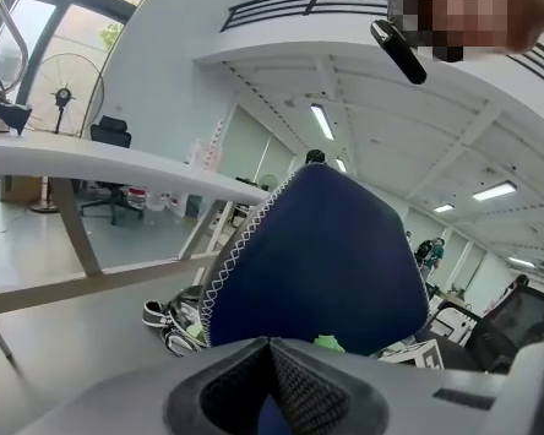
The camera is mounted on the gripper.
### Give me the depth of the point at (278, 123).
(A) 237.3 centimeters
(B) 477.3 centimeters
B

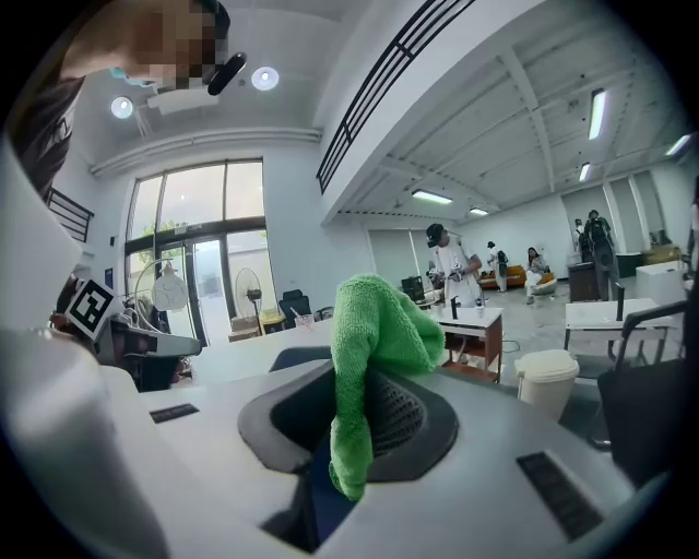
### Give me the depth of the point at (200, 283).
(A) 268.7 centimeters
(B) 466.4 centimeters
A

